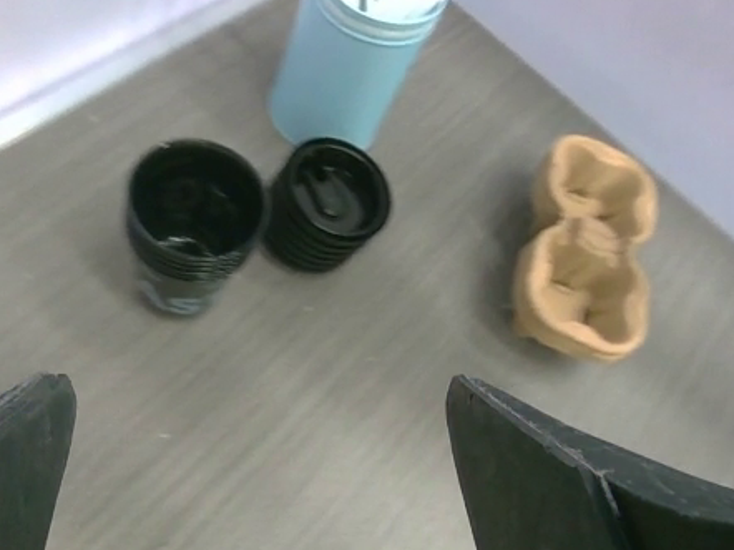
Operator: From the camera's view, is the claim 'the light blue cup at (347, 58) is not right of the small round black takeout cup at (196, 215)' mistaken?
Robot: yes
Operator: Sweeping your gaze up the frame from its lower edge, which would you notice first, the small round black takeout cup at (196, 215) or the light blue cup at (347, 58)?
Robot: the small round black takeout cup
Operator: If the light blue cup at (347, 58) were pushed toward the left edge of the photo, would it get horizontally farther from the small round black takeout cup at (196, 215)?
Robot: no
